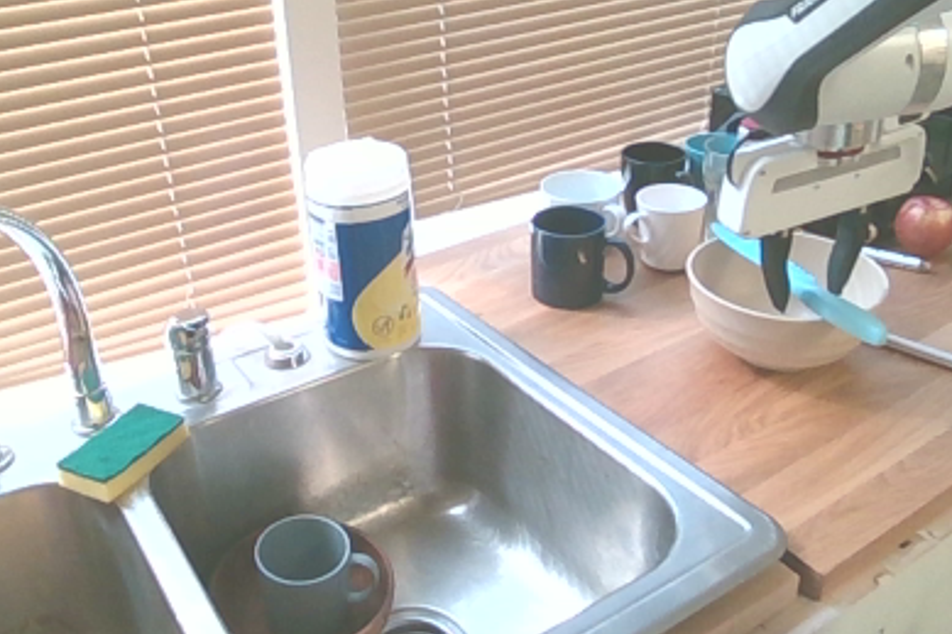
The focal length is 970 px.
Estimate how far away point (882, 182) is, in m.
0.866
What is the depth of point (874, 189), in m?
0.867
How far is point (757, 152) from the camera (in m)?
0.818
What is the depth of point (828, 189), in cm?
84.6
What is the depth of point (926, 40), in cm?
67.2
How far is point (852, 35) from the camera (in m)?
0.595
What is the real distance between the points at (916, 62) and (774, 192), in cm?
18.2
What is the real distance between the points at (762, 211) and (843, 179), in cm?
8.5
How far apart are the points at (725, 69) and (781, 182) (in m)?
0.158
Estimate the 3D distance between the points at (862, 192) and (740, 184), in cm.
13.3
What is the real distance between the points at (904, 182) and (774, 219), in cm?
14.2
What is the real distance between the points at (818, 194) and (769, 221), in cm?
5.2
